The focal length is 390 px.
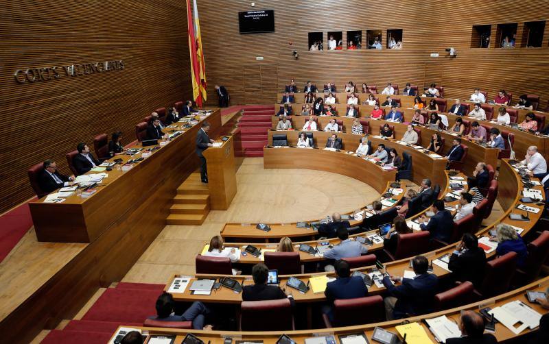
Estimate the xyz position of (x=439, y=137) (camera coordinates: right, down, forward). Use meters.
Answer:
(3.64, -0.77, 8.55)

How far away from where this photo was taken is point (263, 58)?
14859 millimetres

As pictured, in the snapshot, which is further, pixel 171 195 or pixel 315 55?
pixel 315 55

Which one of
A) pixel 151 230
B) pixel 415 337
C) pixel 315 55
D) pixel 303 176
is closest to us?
pixel 415 337

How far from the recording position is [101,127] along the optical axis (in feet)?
28.7

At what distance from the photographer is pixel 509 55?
11375mm

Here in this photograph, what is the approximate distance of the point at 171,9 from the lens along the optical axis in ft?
41.4

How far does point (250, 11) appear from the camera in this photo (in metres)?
14.4

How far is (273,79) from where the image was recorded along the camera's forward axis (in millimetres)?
15031

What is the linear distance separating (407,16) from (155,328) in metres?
13.4

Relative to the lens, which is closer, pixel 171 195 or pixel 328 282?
pixel 328 282

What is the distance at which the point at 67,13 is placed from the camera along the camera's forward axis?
7.55 m

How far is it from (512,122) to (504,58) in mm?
3498

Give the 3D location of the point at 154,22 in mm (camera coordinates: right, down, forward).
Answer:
(-3541, -4408, 11391)

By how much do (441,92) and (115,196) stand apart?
10965mm

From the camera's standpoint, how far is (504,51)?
11.5 metres

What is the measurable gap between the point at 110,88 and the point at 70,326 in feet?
20.8

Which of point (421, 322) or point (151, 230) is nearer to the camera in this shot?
point (421, 322)

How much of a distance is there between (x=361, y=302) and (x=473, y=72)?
11519 mm

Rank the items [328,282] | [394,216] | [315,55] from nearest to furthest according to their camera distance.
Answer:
1. [328,282]
2. [394,216]
3. [315,55]

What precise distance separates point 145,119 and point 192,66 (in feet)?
6.46

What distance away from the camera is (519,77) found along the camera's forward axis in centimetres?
1127

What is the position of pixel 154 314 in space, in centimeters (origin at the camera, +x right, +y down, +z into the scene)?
(-136, 162, 441)
